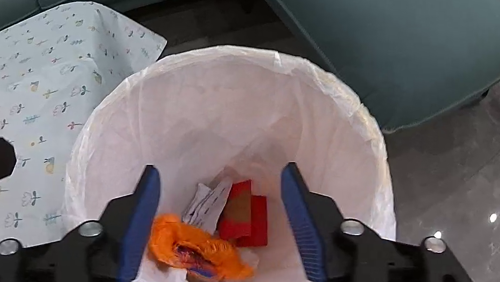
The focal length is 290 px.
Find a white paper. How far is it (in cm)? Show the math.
Location: (206, 202)
Opposite edges: (194, 194), (223, 207)
Size in pixels = √((223 − 194)² + (207 − 194)²) = 32 px
Real size ≈ 4.6 cm
Depth = focal length × real size / size in pixels = 290 × 4.6 / 32 = 41.7 cm
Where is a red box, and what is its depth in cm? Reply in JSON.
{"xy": [245, 215], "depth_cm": 38.6}
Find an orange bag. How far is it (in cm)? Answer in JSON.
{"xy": [195, 247], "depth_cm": 32.6}
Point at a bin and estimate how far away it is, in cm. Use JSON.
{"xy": [380, 141], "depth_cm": 20.5}
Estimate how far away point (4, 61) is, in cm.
37.7
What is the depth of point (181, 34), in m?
1.087
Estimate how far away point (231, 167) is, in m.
0.404
